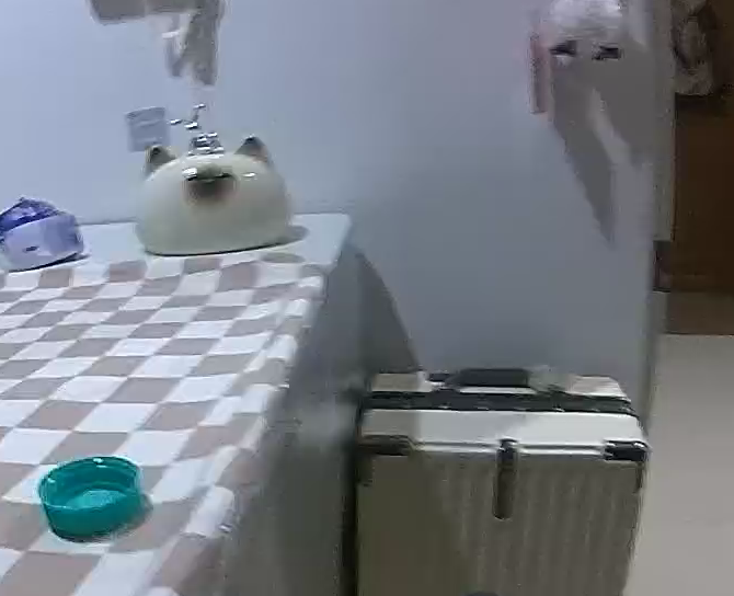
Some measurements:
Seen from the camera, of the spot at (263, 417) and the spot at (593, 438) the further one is the spot at (593, 438).
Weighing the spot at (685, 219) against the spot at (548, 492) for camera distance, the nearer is the spot at (548, 492).
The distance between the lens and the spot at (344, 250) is 92cm.
